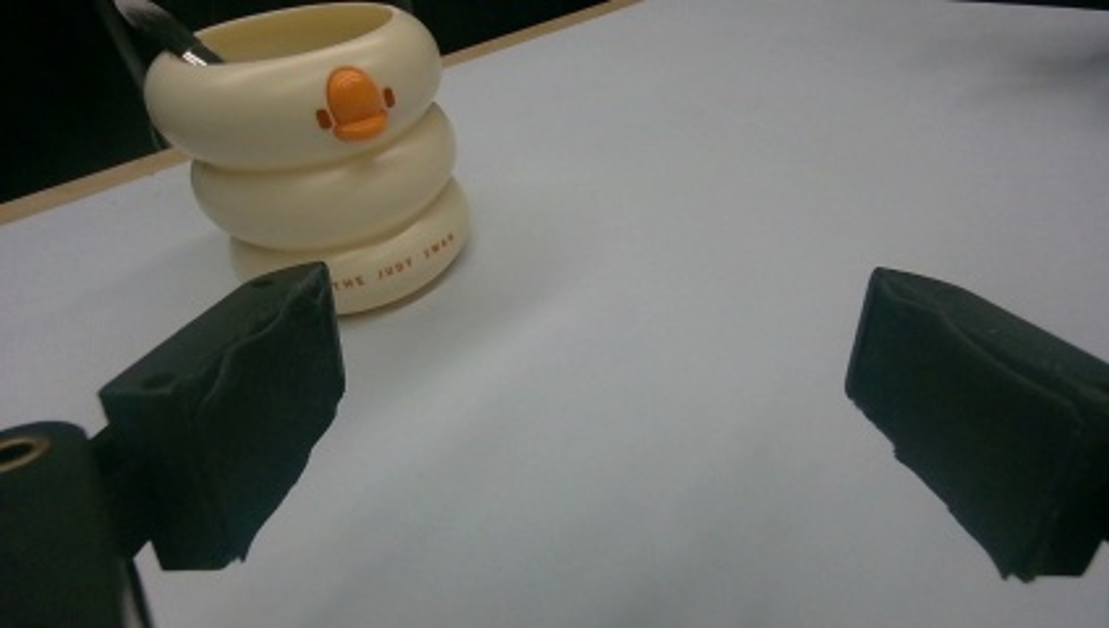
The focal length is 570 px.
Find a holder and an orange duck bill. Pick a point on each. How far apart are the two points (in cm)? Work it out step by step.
Holder: at (315, 150), depth ~ 18.6 cm
Orange duck bill: at (351, 105), depth ~ 17.9 cm
Difference in the image plane ~ 1.9 cm
Depth difference = 18.6 - 17.9 = 0.7 cm
Straight-line distance = sqrt(difference in the image plane**2 + depth difference**2) = sqrt(1.9**2 + 0.7**2) = 2.0 cm
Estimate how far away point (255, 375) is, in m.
0.073
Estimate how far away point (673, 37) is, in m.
0.517
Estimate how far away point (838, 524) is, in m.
0.149
